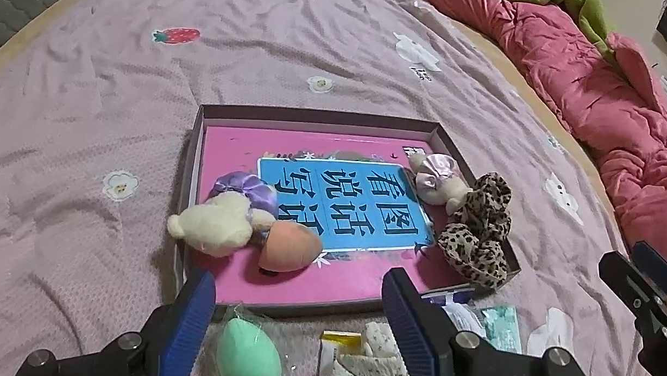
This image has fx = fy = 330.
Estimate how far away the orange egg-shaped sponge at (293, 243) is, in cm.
25.1
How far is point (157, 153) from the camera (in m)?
0.318
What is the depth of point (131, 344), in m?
0.072
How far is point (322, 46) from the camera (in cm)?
52.1
